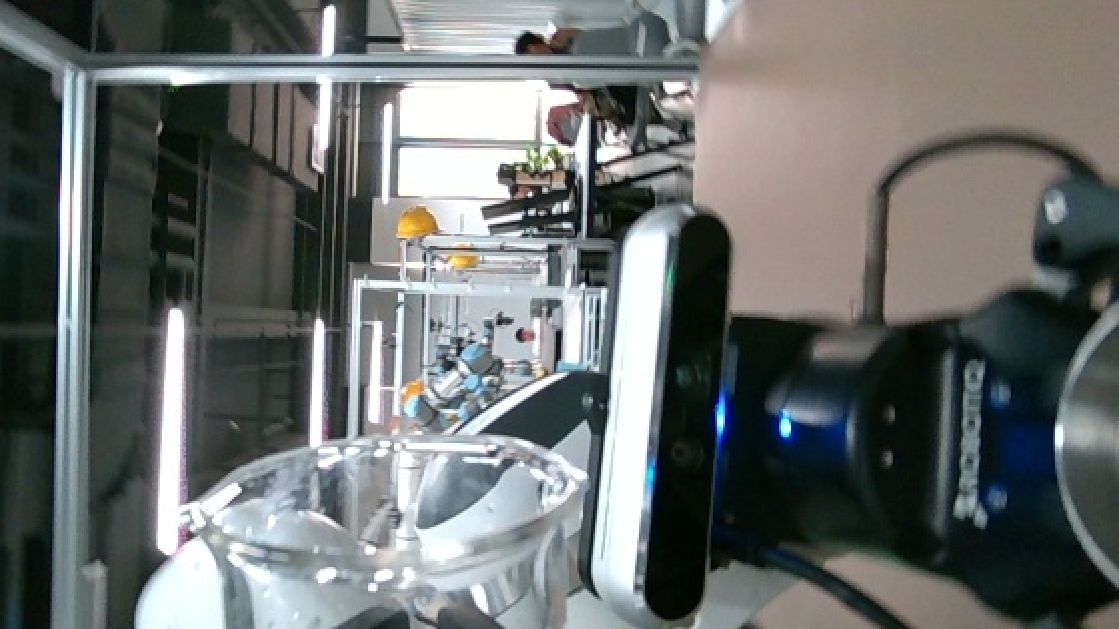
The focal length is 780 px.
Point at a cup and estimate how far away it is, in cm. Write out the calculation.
Position in the image: (391, 565)
Edges: (226, 621), (562, 617)
Size in pixels = sqrt((562 - 226)^2 + (621 - 617)^2) = 336 px
True size: about 4.6 cm
Distance from the camera = focal length * true size / size in pixels = 780 * 4.6 / 336 = 10.7 cm
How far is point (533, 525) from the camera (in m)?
0.106
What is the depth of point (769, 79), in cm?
99.8
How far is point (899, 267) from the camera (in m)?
0.642
